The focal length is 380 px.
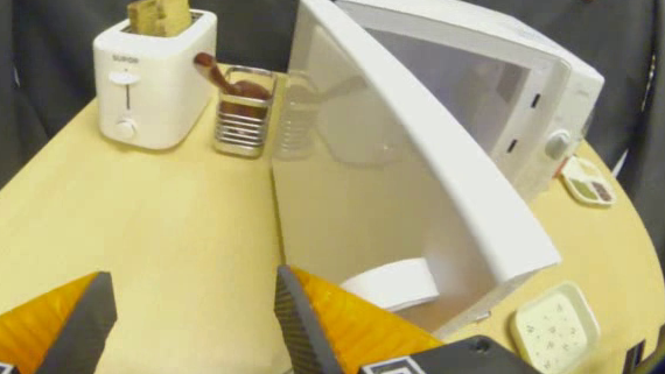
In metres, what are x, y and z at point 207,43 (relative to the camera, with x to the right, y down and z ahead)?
(-0.181, -0.246, 0.498)

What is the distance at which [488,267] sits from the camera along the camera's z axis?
4.73 inches

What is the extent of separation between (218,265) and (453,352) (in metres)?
0.324

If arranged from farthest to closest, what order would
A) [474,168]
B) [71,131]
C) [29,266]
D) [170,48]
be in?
[71,131]
[170,48]
[29,266]
[474,168]

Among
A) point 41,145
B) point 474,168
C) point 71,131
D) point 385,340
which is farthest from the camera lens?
point 41,145

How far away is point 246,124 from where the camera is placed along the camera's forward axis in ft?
1.615

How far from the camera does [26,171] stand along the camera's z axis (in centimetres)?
36.5

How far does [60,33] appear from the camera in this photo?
0.623 metres

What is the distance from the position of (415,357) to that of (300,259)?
0.807ft

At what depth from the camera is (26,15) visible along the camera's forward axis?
0.555m

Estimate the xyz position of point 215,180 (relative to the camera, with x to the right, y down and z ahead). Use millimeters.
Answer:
(-153, -9, 472)

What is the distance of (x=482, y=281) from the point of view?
0.121 metres

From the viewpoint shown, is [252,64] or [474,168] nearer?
[474,168]

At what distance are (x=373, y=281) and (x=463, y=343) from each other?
6.2 cm

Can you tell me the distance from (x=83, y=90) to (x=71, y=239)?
0.633 metres

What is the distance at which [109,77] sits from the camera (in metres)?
0.380

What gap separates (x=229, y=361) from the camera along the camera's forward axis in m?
0.296

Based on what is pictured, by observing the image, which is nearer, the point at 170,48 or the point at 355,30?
the point at 355,30

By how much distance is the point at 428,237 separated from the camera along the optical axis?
15.7cm

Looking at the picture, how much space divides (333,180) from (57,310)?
8.19 inches

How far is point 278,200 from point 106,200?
20.9 centimetres

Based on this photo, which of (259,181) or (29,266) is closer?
(29,266)

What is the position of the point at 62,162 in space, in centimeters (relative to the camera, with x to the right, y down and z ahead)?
(-35.6, -2.6, 40.2)
